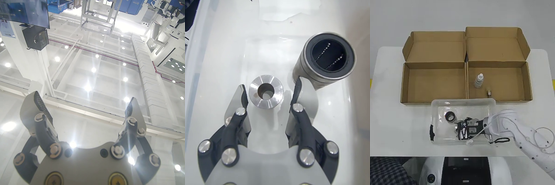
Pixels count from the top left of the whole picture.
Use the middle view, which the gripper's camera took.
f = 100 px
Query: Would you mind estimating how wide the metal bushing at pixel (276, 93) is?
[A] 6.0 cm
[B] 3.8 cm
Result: [B]
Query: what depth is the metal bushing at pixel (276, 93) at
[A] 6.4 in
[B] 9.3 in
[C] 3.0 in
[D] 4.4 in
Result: [D]
